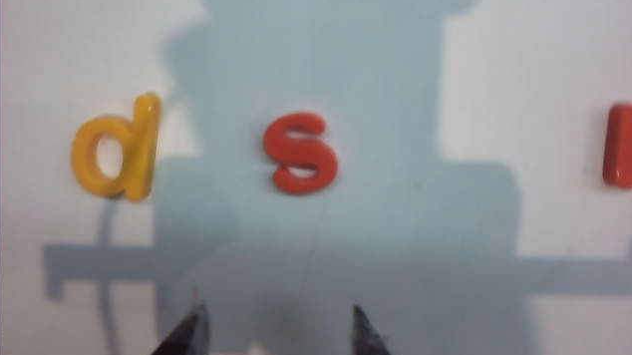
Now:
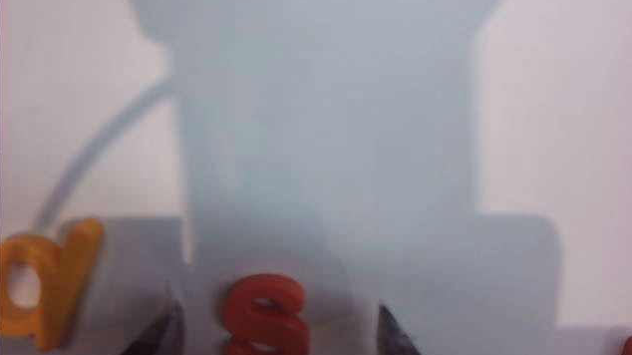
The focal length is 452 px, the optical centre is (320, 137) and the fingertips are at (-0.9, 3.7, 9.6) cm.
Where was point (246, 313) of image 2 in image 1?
[283, 140]
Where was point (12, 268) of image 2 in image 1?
[97, 142]
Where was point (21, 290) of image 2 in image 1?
[107, 158]
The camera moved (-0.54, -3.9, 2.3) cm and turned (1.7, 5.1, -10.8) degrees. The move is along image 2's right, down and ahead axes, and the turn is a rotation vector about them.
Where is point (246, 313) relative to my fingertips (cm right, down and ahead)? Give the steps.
In image 1: (283, 140)
Lens distortion: small
Corrected for the turn = (283, 140) rotated by (-1.7, -5.1, 10.8) degrees = (241, 143)
Disparity in y = 143 - 313 = -170 px
Pixels from centre = 143 - 137 = 6 px
Depth = (focal length × move down - pixels from centre × move ahead) / disparity = (452 × (-3.9) - 6 × 2.3) / (-170) = (-1762.8 - 13.8) / (-170) = -1776.6 / (-170) = 10.5 cm
Right of the camera = (x - centre x) × depth / focal length = (246 - 320) × 10.5 / 452 = -1.7 cm
Down from the camera = (y - centre y) × depth / focal length = (313 - 137) × 10.5 / 452 = 4.1 cm
From the fingertips = (right, down, depth) - fingertips = (-1.7, 4.1, 10.5) - (-0.9, 3.7, 9.6) = (-0.8, 0.4, 0.9) cm
Is that point where the fingertips would close? maybe
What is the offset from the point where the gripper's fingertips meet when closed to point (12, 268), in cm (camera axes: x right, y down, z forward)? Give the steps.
In image 1: (97, 142)
Lens distortion: small
Corrected for the turn = (97, 142) rotated by (-1.7, -5.1, 10.8) degrees = (47, 108)
Disparity in y = 108 - 268 = -160 px
Pixels from centre = 108 - 137 = -29 px
Depth = (focal length × move down - pixels from centre × move ahead) / disparity = (452 × (-3.9) - (-29) × 2.3) / (-160) = (-1762.8 - (-66.7)) / (-160) = -1696.1 / (-160) = 10.6 cm
Right of the camera = (x - centre x) × depth / focal length = (12 - 320) × 10.6 / 452 = -7.2 cm
Down from the camera = (y - centre y) × depth / focal length = (268 - 137) × 10.6 / 452 = 3.1 cm
From the fingertips = (right, down, depth) - fingertips = (-7.2, 3.1, 10.6) - (-0.9, 3.7, 9.6) = (-6.3, -0.6, 1.0) cm
Is that point where the fingertips would close? no
